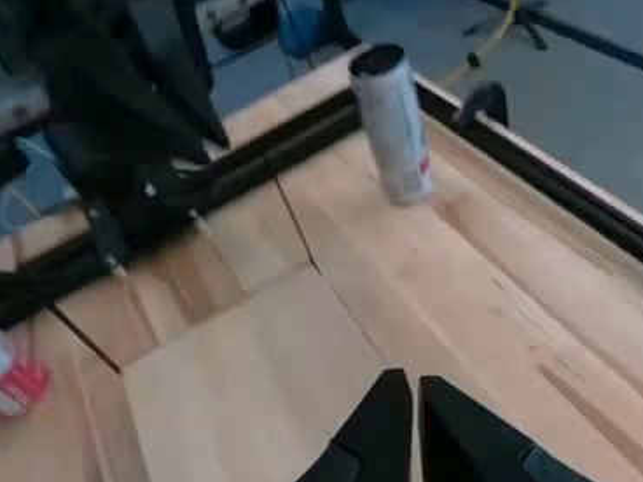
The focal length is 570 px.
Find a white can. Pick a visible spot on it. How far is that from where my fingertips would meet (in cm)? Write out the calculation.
Where the fingertips would meet: at (427, 393), depth ≈ 10.9 cm
White can: at (383, 84), depth ≈ 51.1 cm
Forward = object depth − fingertip depth = 51.1 − 10.9 = 40.2 cm
Right of the fingertips ≈ 0.0 cm
Down from the fingertips ≈ -21.0 cm
Total distance = √(forward² + right² + down²) = √(40.2² + 0.0² + (-21.0)²) = 45.4 cm
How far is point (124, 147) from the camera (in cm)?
25.7
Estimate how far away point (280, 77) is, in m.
2.640
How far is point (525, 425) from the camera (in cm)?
43.2
